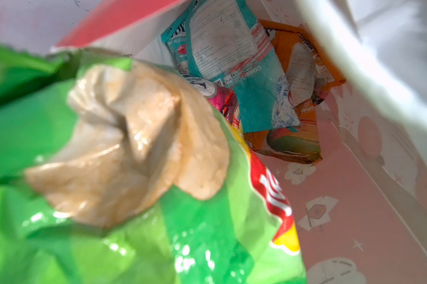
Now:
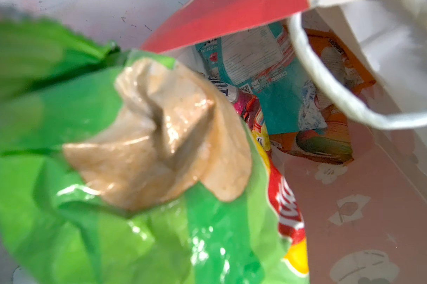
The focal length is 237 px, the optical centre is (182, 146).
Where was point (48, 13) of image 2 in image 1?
out of view
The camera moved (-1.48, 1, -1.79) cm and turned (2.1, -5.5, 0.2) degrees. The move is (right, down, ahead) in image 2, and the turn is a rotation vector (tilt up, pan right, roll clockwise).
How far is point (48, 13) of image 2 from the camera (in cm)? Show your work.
Match in image 1: out of view, so can't triangulate
Estimated depth ≈ 21.4 cm
